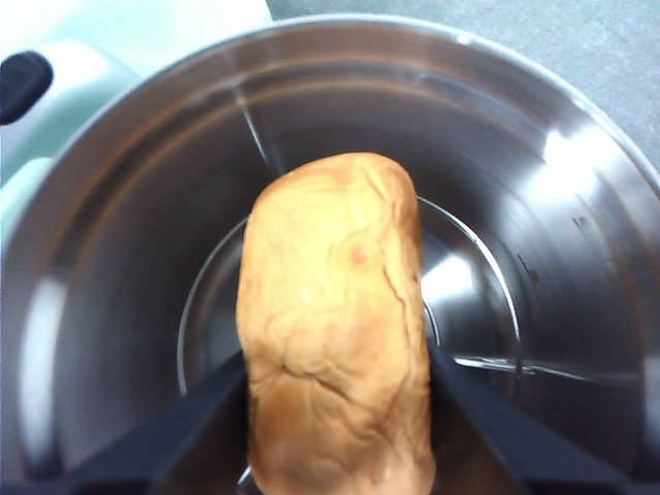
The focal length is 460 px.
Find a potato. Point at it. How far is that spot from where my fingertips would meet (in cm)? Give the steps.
Where the fingertips would meet: at (341, 357), depth ≈ 12.3 cm
Potato: at (336, 321), depth ≈ 8.9 cm
Forward = object depth - fingertip depth = 8.9 - 12.3 = -3.4 cm
Right of the fingertips ≈ -0.1 cm
Down from the fingertips ≈ -1.5 cm
Distance = √(forward² + right² + down²) = √((-3.4)² + (-0.1)² + (-1.5)²) = 3.7 cm
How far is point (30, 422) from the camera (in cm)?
10.6
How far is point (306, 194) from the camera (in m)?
0.099
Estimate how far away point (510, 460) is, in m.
0.071
